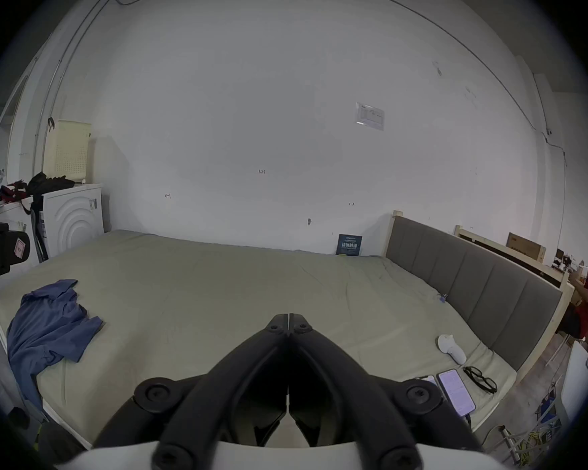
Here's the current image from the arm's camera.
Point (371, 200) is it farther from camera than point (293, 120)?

Yes.

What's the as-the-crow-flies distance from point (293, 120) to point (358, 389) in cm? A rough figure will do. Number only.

128

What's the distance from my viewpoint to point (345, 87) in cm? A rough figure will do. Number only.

104

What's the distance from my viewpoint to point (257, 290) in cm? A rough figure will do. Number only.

68

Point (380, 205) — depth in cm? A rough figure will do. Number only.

130

